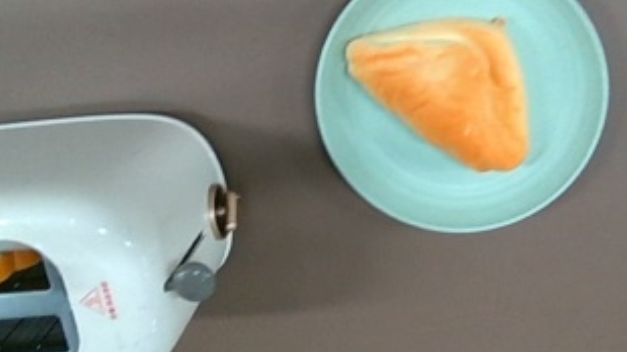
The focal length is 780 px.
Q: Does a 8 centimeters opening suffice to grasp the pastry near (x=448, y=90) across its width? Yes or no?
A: No
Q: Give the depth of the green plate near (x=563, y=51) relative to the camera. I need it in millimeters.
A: 535
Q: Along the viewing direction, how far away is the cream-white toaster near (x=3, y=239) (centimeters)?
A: 42.2
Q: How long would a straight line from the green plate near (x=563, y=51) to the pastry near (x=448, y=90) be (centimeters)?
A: 8.9
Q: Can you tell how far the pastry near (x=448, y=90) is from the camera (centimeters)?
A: 50.9
